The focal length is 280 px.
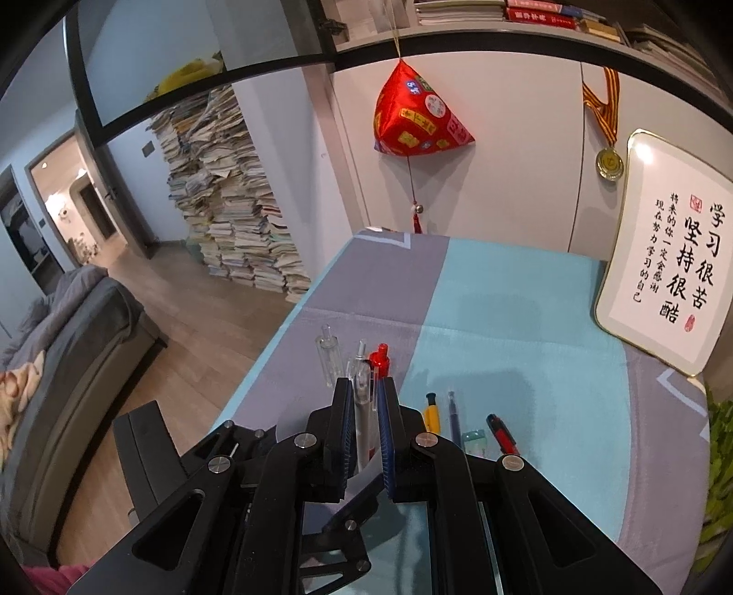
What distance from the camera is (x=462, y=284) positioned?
13.71 inches

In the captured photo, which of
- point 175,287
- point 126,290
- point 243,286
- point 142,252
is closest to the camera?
point 126,290

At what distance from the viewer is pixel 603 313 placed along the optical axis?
23.9 cm

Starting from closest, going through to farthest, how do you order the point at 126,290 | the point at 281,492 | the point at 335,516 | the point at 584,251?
the point at 281,492
the point at 335,516
the point at 584,251
the point at 126,290

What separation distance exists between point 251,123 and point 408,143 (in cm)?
44.6

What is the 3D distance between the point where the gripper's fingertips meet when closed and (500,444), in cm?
15.8

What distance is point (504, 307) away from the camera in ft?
1.00

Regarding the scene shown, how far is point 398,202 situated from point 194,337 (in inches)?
45.76

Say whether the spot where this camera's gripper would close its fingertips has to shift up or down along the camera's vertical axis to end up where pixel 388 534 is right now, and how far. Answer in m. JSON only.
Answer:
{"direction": "down", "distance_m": 0.143}

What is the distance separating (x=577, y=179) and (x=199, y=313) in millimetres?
1656

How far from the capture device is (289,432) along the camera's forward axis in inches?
7.30

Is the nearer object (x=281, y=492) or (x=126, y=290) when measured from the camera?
(x=281, y=492)

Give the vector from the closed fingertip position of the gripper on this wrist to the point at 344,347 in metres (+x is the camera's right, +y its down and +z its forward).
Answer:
(-0.024, 0.004, 0.191)

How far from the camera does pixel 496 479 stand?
63mm

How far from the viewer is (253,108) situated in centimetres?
52.7

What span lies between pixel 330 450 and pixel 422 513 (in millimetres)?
173

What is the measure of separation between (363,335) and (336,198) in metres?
0.45

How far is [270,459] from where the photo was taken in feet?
0.23

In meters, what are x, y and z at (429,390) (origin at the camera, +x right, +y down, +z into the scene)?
(0.063, 0.076, 0.261)

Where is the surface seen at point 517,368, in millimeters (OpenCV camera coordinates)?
(154, 57, 251)

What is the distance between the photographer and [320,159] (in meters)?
0.58

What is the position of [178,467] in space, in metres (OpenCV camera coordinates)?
(-0.066, 0.056, 0.073)

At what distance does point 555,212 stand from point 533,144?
155 mm

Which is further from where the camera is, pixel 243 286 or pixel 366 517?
pixel 243 286

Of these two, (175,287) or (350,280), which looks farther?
(175,287)

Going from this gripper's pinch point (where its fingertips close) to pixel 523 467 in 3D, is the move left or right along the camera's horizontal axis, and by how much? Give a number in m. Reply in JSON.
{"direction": "right", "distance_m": 0.043}

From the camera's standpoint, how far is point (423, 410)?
249 millimetres
